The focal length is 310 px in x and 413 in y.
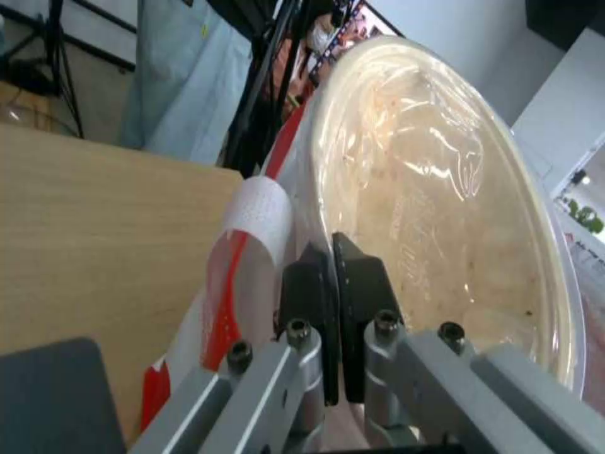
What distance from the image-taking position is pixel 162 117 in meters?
0.827

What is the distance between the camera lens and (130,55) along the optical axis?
2.178 m

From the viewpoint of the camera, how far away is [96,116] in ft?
5.578

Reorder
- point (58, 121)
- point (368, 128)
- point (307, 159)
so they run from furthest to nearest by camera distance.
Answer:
point (58, 121), point (368, 128), point (307, 159)

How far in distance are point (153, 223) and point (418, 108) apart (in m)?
0.371

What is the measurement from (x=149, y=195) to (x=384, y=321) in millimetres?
452

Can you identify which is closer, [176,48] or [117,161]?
[117,161]

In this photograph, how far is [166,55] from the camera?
2.514 ft

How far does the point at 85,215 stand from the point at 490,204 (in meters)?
0.425

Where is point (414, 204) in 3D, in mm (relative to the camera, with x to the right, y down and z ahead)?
(76, -13, 206)

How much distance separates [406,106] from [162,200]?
396 mm

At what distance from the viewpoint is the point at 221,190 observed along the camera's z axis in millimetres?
591

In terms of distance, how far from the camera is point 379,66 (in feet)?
0.606

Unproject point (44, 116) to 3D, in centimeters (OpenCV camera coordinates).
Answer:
(-116.8, -38.7, 139.2)

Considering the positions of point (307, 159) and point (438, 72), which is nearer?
point (307, 159)

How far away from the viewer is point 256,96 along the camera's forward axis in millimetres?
913

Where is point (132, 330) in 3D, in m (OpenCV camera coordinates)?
(-0.176, 0.079, 0.320)

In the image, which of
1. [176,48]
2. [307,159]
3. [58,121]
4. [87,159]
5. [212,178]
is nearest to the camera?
[307,159]

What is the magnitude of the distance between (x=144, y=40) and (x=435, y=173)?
0.830 meters

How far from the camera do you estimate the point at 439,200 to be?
20.7 cm

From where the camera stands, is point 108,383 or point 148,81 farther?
point 148,81

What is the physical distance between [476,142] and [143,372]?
0.326 meters

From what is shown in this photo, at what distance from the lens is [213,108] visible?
0.825 meters
